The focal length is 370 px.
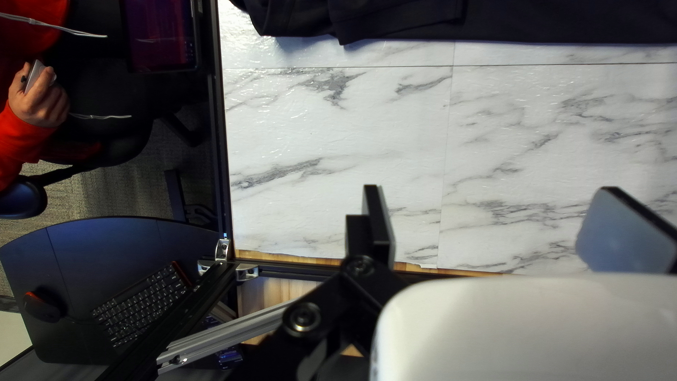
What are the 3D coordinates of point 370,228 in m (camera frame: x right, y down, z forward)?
(0.014, 0.012, 0.120)

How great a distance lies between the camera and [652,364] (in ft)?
0.20

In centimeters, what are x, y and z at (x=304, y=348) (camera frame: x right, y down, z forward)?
(-0.6, 3.8, 9.2)

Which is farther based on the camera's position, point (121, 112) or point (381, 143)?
point (121, 112)

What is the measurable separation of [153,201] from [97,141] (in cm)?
62.4

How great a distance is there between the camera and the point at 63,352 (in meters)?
0.98

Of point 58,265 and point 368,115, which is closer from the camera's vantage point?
point 368,115

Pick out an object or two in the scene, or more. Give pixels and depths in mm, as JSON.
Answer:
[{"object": "red sleeve", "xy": [21, 141], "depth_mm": 733}, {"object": "dark mouse", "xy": [41, 307], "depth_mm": 923}, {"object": "black keyboard", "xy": [141, 297], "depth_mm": 857}]

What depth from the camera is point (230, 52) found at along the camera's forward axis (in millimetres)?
504

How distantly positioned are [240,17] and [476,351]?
517 millimetres

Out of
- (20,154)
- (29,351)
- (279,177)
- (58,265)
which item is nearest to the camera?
(279,177)

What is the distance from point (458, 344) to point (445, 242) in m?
0.48

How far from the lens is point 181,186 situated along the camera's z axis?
1.52 meters

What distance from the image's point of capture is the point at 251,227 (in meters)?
0.57

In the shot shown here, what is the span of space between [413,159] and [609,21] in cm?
26.3

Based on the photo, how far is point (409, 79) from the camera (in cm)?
47.5

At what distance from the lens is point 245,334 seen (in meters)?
0.43

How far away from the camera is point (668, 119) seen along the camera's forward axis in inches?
17.24
